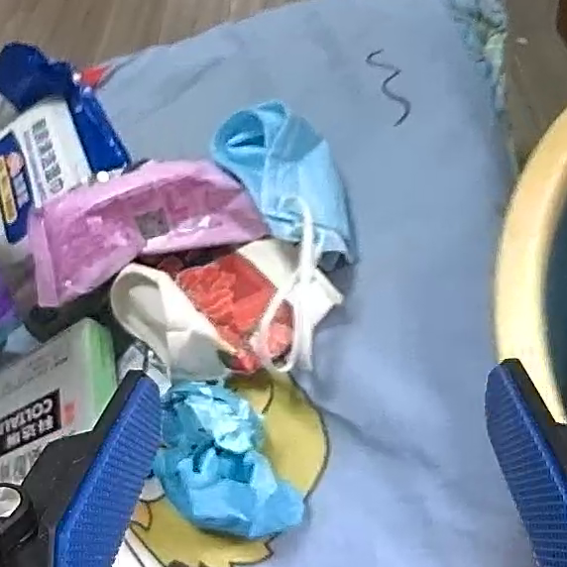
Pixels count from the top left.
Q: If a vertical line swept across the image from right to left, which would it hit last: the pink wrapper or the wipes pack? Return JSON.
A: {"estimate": "the wipes pack"}
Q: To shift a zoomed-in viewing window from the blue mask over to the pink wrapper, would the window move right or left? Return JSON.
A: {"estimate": "left"}
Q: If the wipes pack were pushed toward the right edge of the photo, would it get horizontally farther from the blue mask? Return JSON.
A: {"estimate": "no"}
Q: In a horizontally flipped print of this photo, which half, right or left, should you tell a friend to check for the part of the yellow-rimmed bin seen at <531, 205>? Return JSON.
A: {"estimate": "left"}
